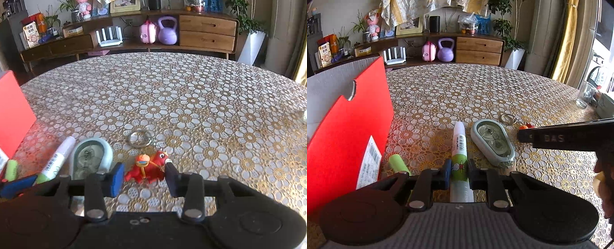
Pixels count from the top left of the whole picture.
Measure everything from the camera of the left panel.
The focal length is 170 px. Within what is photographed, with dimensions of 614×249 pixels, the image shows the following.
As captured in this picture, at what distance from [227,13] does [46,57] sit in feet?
6.855

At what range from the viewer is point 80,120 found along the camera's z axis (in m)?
0.243

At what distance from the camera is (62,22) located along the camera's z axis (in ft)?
5.152

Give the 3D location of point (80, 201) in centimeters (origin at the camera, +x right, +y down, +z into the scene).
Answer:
(-7.1, 7.6, 14.1)

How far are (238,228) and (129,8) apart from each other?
1.845 m

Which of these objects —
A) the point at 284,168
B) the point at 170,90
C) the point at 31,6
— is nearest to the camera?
the point at 284,168

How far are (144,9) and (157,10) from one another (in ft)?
0.553

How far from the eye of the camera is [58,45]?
1.473 meters

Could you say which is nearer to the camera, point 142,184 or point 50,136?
point 142,184

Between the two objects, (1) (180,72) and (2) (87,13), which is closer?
(1) (180,72)

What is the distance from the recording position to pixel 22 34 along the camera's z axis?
1394 millimetres

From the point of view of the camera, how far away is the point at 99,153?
0.179 m

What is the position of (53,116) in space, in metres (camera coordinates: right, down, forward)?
(-0.176, -0.014, 0.255)

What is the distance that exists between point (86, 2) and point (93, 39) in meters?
0.500

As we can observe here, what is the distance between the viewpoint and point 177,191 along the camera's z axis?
97 mm

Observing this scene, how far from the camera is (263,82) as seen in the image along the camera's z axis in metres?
0.306

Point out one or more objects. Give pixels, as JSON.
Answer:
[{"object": "metal ring", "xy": [141, 139]}]

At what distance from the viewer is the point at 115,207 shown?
14.8 cm
